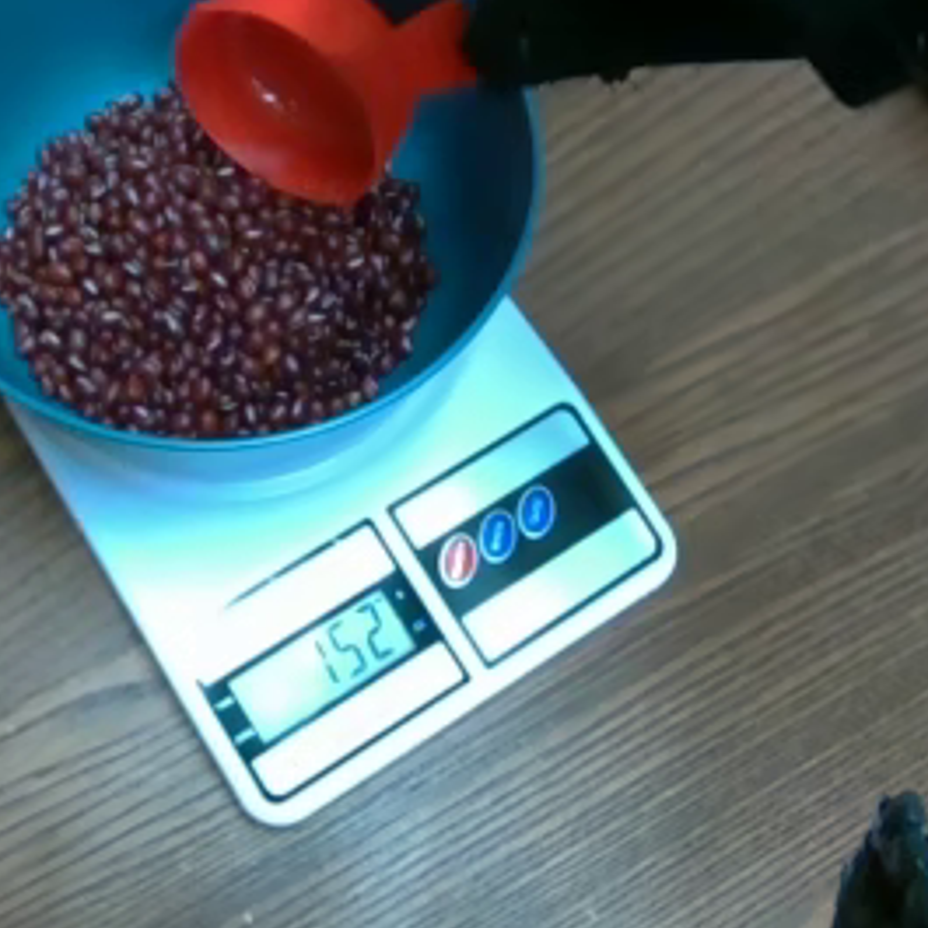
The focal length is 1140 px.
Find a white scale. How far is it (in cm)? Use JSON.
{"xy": [358, 597], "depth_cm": 33.3}
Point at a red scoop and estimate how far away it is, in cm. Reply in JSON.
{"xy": [302, 75], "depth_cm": 28.6}
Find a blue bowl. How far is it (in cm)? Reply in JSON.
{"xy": [40, 36], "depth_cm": 32.7}
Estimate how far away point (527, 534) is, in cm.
34.2
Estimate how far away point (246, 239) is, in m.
0.33
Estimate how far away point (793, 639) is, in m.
0.35
